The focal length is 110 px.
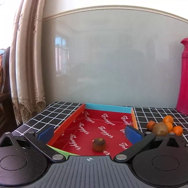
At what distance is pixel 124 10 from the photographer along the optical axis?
435 millimetres

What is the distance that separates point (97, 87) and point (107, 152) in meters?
0.382

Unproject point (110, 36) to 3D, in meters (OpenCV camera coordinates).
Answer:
(0.085, -0.297, 0.496)

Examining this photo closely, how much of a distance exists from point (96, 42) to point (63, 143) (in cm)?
48.8

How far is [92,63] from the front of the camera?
1.792 ft

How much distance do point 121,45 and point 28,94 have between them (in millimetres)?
569

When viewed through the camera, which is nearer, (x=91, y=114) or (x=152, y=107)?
(x=91, y=114)

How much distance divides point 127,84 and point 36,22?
631 mm

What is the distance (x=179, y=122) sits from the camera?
33.5 cm

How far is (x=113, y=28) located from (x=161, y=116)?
487 mm

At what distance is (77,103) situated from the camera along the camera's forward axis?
1.824 feet

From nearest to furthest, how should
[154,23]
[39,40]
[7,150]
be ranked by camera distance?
[7,150]
[154,23]
[39,40]

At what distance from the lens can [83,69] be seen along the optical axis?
0.563 metres

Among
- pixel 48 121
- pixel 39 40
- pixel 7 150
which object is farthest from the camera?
pixel 39 40

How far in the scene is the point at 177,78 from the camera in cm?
43.3

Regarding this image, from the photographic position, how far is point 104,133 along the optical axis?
29.8 centimetres

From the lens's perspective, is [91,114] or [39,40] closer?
[91,114]

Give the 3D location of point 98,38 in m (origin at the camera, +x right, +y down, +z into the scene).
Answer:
(0.025, -0.292, 0.512)

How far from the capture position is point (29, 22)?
0.453 meters

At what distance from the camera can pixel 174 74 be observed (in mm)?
432

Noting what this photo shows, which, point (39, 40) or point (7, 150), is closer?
point (7, 150)

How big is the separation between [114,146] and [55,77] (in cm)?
50.9

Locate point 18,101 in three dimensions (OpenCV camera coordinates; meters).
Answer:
(-0.420, 0.038, 0.498)
